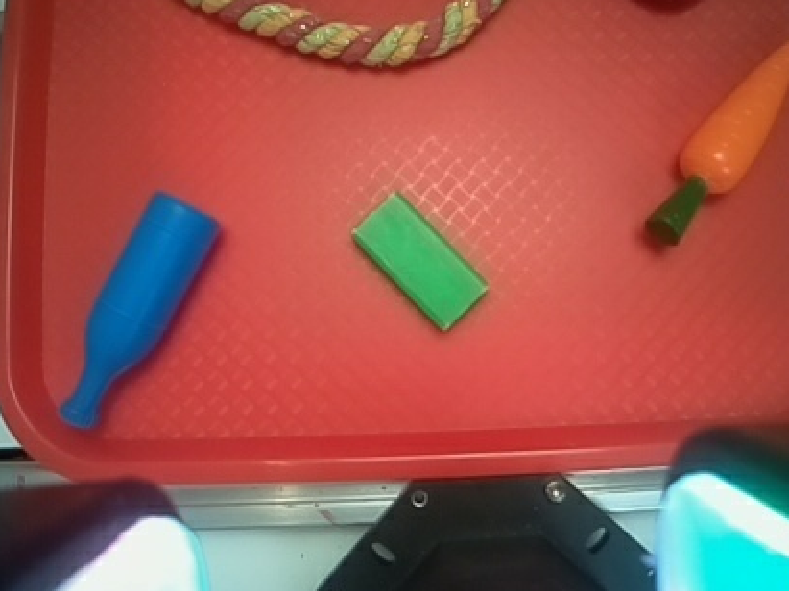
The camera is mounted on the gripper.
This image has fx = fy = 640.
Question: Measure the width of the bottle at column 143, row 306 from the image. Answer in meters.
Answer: Somewhere near 0.032 m.

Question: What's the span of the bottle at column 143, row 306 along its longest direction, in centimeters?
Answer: Around 11.2 cm, longest side.

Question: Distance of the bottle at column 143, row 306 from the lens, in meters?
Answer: Looks like 0.268 m.

